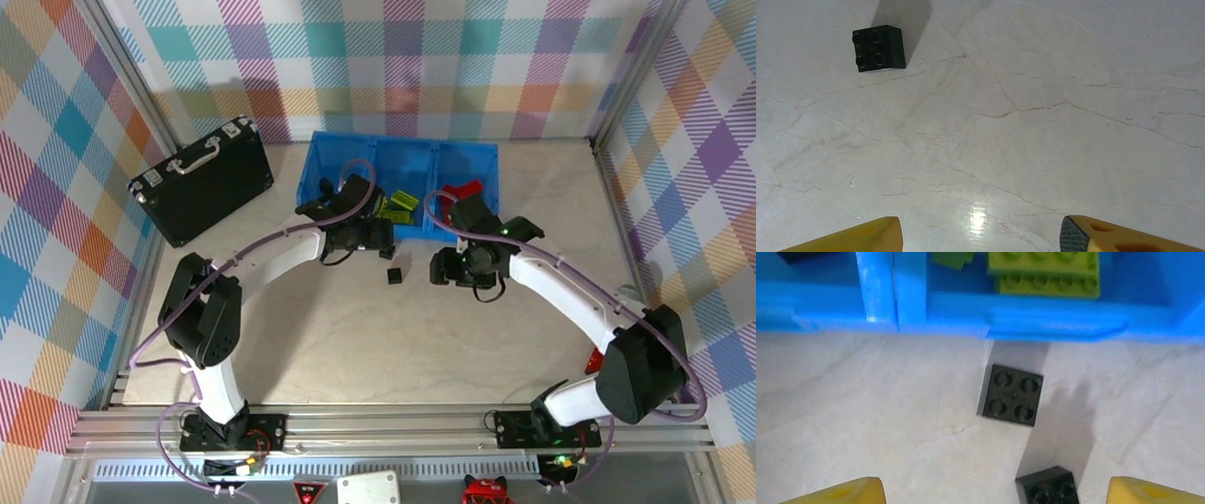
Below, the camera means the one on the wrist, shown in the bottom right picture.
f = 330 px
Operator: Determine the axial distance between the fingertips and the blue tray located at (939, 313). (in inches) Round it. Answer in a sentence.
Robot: The blue tray located at (939, 313) is 3 inches ahead.
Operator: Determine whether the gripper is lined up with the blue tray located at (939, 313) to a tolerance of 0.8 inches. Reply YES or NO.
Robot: NO
